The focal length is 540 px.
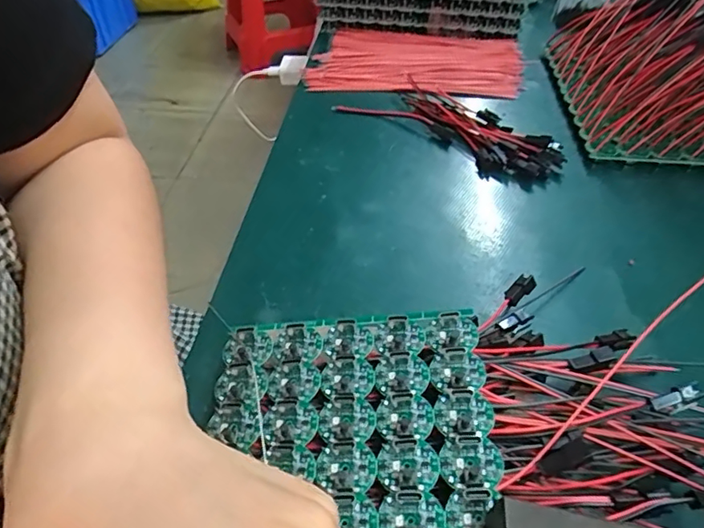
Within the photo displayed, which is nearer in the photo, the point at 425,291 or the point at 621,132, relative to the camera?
the point at 425,291

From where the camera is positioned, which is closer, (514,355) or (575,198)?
(514,355)

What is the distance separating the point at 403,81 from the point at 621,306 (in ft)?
0.88

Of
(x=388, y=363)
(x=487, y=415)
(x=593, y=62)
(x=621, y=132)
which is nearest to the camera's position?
(x=487, y=415)

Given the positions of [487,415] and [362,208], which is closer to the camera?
[487,415]

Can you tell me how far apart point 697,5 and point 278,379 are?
0.40 meters

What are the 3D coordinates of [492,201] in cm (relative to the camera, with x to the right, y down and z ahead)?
(9.4, -4.2, 36.1)

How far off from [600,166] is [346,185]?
0.606 ft

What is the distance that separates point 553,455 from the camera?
19.5cm

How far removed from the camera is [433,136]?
0.41 meters

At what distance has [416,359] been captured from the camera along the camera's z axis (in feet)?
0.72

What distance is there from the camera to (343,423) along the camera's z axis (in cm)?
20.6

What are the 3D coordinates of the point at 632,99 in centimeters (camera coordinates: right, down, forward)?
(20.1, -11.8, 38.7)

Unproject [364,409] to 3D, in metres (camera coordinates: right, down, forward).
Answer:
(0.005, 0.056, 0.209)

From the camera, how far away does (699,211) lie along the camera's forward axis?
0.35 meters

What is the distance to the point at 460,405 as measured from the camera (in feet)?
0.67

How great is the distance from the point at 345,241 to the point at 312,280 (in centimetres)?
3.9

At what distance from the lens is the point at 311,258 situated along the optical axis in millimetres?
310

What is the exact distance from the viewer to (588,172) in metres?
0.38

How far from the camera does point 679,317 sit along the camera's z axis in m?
0.28

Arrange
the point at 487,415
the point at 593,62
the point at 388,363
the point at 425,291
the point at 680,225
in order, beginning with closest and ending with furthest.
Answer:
the point at 487,415, the point at 388,363, the point at 425,291, the point at 680,225, the point at 593,62

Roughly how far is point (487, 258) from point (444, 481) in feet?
0.52

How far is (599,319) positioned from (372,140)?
0.21 m
